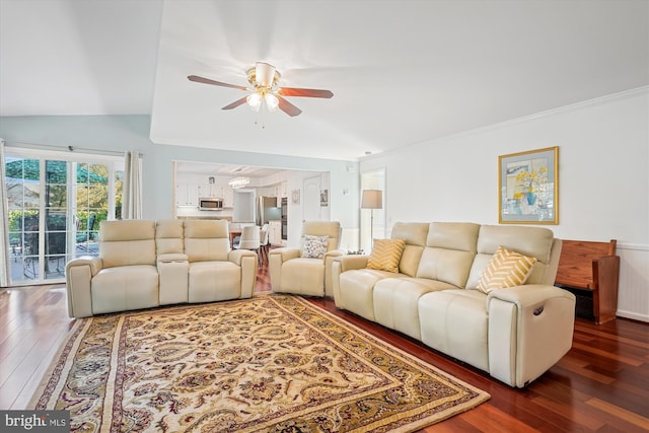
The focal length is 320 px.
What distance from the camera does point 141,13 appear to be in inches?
103

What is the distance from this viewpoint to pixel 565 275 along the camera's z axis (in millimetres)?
3594

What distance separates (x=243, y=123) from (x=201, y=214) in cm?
573

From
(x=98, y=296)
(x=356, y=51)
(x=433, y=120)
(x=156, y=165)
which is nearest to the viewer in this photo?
(x=356, y=51)

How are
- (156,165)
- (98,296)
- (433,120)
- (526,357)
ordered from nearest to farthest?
1. (526,357)
2. (98,296)
3. (433,120)
4. (156,165)

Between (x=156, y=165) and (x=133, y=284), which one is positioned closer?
(x=133, y=284)

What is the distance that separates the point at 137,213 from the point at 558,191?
6.06m

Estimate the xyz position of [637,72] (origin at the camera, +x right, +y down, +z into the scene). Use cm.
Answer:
(287, -132, 297)

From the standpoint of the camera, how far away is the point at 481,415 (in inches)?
69.6

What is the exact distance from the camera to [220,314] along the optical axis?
3.50 m

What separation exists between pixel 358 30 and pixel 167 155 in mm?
4363

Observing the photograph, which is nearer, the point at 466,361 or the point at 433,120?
the point at 466,361

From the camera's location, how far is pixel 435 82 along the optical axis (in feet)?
11.2

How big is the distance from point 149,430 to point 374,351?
5.23 feet

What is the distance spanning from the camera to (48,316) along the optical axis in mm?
3439

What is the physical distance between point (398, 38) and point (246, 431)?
2889mm

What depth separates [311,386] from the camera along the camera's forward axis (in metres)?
2.03

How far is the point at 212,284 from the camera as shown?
3930 mm

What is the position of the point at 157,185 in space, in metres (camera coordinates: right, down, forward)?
(-2.87, -0.54, 5.57)

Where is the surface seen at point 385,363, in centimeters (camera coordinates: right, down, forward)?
(45, 107, 236)

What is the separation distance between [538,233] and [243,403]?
2.46 m

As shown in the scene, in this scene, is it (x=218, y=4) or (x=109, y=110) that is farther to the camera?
(x=109, y=110)

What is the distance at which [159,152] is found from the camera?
5613mm
